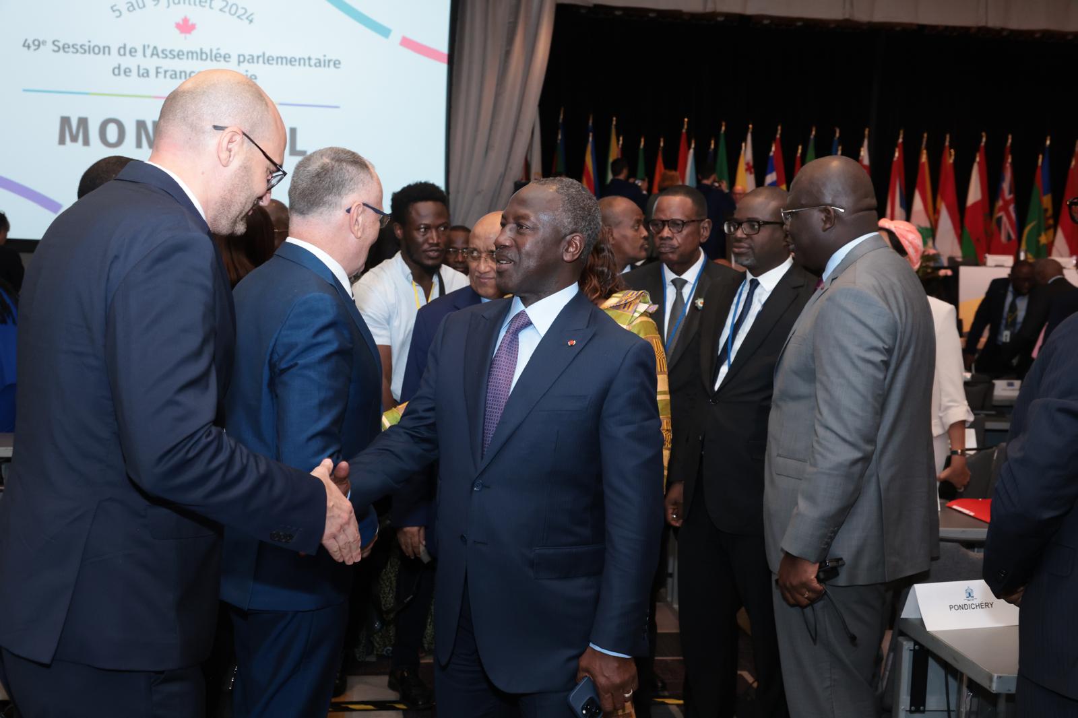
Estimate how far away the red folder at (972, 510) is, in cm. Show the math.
Endpoints: (946, 506), (990, 509)
Physical span ≈ 15.9 cm
Span in the image = √((990 - 946)² + (509 - 506)²) = 44 px
Focal length ≈ 950 px
Distance from the camera = focal length × physical span / span in the image = 950 × 15.9 / 44 = 343.3 cm
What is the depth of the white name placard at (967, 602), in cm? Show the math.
Endpoints: (901, 614), (1017, 607)
Physical span ≈ 32.0 cm
Span in the image = √((1017 - 901)² + (614 - 607)²) = 116 px
Distance from the camera = focal length × physical span / span in the image = 950 × 32.0 / 116 = 262.1 cm
